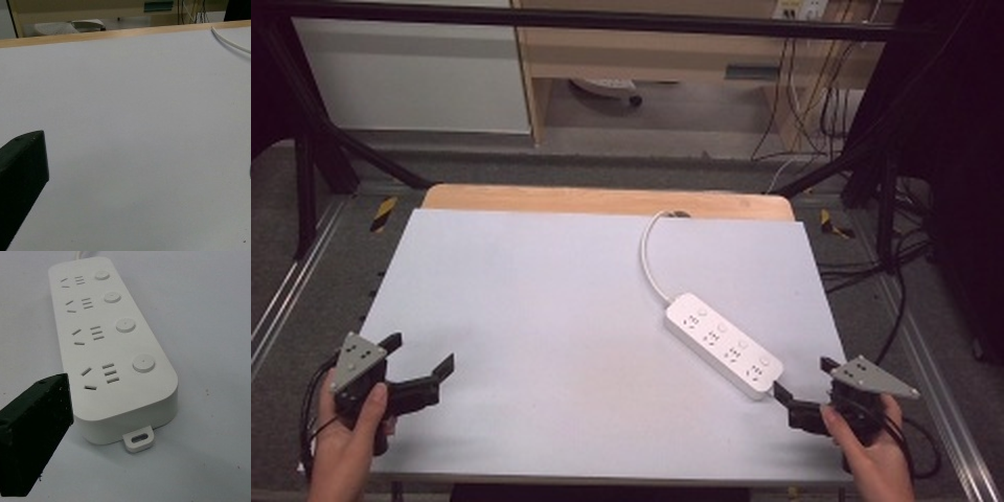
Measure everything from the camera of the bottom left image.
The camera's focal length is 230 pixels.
**Question:** In this picture, how far from the camera is the power strip at column 109, row 340?
**Answer:** 17.0 cm

**Question:** Camera-wise, the surface at column 85, row 488 or the surface at column 124, row 343, which is closer?
**Answer:** the surface at column 85, row 488

**Question:** I'd like the distance from the camera to the surface at column 67, row 269.
**Answer:** 25.9 cm

**Question:** distance from the power strip at column 109, row 340 to the surface at column 81, row 337?
**Answer:** 2.3 cm

**Question:** Tell me if the surface at column 189, row 417 is beyond 11 cm from the camera.
**Answer:** yep

**Question:** Does the camera see the surface at column 81, row 337 from a shorter distance than the surface at column 58, row 356?
**Answer:** yep

**Question:** For this image, determine the depth of the surface at column 236, row 422.
**Answer:** 14.7 cm

